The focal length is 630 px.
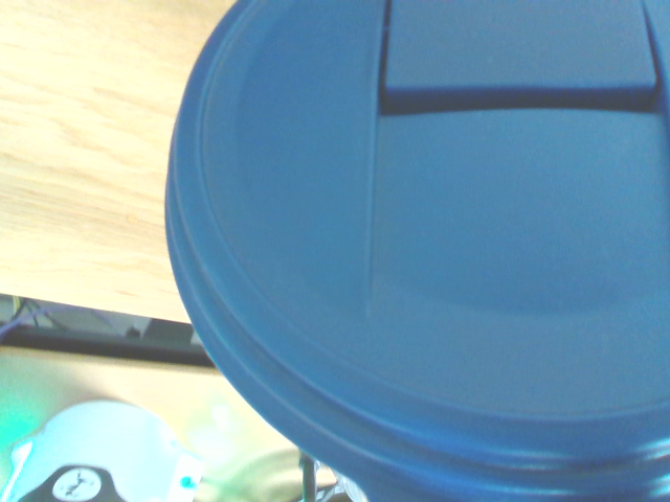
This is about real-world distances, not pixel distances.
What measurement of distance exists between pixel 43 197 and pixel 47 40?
101 millimetres

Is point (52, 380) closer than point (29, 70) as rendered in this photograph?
No

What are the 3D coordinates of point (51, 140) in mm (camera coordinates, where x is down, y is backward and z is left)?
(-67, -412, 183)

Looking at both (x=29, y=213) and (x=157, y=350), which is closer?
(x=29, y=213)

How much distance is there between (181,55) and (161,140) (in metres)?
0.06

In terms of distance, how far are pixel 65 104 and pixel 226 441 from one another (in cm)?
43.9

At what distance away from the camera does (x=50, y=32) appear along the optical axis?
0.39 meters

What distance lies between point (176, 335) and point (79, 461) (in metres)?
0.15

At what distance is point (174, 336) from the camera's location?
69.0 centimetres

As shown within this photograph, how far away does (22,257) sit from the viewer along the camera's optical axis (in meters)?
0.44

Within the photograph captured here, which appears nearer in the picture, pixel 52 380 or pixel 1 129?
pixel 1 129

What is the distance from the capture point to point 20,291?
17.66 inches

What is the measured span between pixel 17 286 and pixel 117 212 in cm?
9.1

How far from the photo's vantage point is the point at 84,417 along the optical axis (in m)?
0.66

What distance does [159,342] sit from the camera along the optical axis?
2.261ft

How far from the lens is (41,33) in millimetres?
387

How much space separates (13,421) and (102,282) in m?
0.34

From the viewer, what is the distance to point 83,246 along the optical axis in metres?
0.44

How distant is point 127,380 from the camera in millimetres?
680

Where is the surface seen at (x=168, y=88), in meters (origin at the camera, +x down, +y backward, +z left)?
(-0.099, -0.404, 0.106)

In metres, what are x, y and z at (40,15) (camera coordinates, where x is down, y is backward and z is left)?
(-0.138, -0.383, 0.177)
